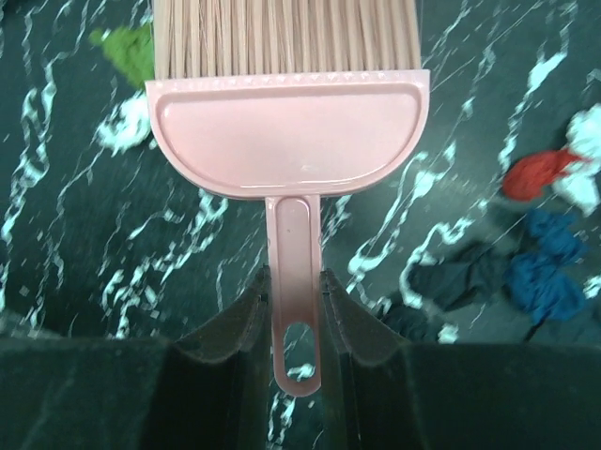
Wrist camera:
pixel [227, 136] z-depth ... 124 millimetres.
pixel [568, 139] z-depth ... 251 millimetres.
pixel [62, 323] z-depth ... 323 millimetres.
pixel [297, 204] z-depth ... 135 millimetres.
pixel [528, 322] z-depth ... 275 millimetres.
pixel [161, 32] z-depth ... 115 millimetres.
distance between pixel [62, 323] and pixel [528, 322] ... 386 millimetres.
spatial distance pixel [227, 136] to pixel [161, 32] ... 37 millimetres.
